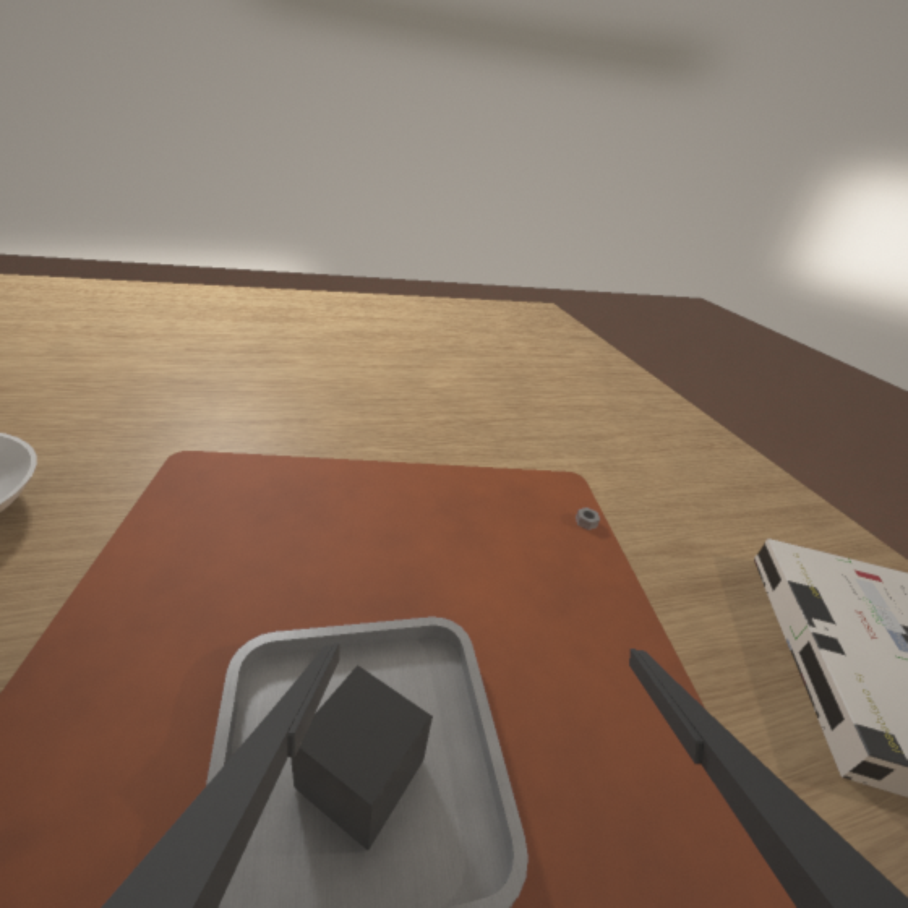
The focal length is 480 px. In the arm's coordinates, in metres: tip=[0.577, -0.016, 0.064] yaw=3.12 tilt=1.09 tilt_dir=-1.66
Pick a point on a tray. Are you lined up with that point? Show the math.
Tray: pixel (438, 811)
Where the gripper would land if lowered straight down: (441, 807)
Gap right in the picture ≈ -0.002 m
Gap up in the picture ≈ -0.001 m
Picture right, in the arm's axes = (cos(yaw), sin(yaw)) = (cos(3.12), sin(3.12)) = (-1.000, 0.022)
Picture up, in the arm's axes = (-sin(yaw), cos(yaw)) = (-0.022, -1.000)
Move = gap right × picture right + gap up × picture up = -0.002 × (-1.000, 0.022) + (-0.001) × (-0.022, -1.000) = (0.002, 0.001) m
Goal = tip + move = (0.577, -0.016) + (0.002, 0.001) = (0.579, -0.015) m
Distance to move = √(0.002² + 0.001²) = 0.002 m
Lined up (within 0.02 m)? 0.002 < 0.02, so yes
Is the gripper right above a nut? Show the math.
Nut: pixel (587, 518)
Where the gripper would land if lowered straight down: (441, 807)
Gap right in the picture ≈ 0.114 m
Gap up in the picture ≈ 0.212 m
Picture right, in the arm's axes = (cos(yaw), sin(yaw)) = (cos(3.12), sin(3.12)) = (-1.000, 0.022)
Picture up, in the arm's axes = (-sin(yaw), cos(yaw)) = (-0.022, -1.000)
Move = gap right × picture right + gap up × picture up = 0.114 × (-1.000, 0.022) + 0.212 × (-0.022, -1.000) = (-0.119, -0.209) m
Goal = tip + move = (0.577, -0.016) + (-0.119, -0.209) = (0.458, -0.225) m
Distance to move = √((-0.119)² + (-0.209)²) = 0.241 m
Lined up (within 0.02 m)? 0.241 ≥ 0.02, so no
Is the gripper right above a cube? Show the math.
Cube: pixel (360, 754)
Where the gripper would land if lowered straight down: (441, 807)
Gap right in the picture ≈ -0.037 m
Gap up in the picture ≈ 0.001 m
Picture right, in the arm's axes = (cos(yaw), sin(yaw)) = (cos(3.12), sin(3.12)) = (-1.000, 0.022)
Picture up, in the arm's axes = (-sin(yaw), cos(yaw)) = (-0.022, -1.000)
Move = gap right × picture right + gap up × picture up = -0.037 × (-1.000, 0.022) + 0.001 × (-0.022, -1.000) = (0.037, -0.002) m
Goal = tip + move = (0.577, -0.016) + (0.037, -0.002) = (0.614, -0.018) m
Distance to move = √(0.037² + (-0.002)²) = 0.037 m
Lined up (within 0.02 m)? 0.037 ≥ 0.02, so no
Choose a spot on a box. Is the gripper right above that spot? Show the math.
Box: pixel (847, 654)
Where the gripper would land if lowered straight down: (441, 807)
Gap right in the picture ≈ 0.236 m
Gap up in the picture ≈ 0.084 m
Picture right, in the arm's axes = (cos(yaw), sin(yaw)) = (cos(3.12), sin(3.12)) = (-1.000, 0.022)
Picture up, in the arm's axes = (-sin(yaw), cos(yaw)) = (-0.022, -1.000)
Move = gap right × picture right + gap up × picture up = 0.236 × (-1.000, 0.022) + 0.084 × (-0.022, -1.000) = (-0.238, -0.079) m
Goal = tip + move = (0.577, -0.016) + (-0.238, -0.079) = (0.339, -0.095) m
Distance to move = √((-0.238)² + (-0.079)²) = 0.251 m
Lined up (within 0.02 m)? 0.251 ≥ 0.02, so no
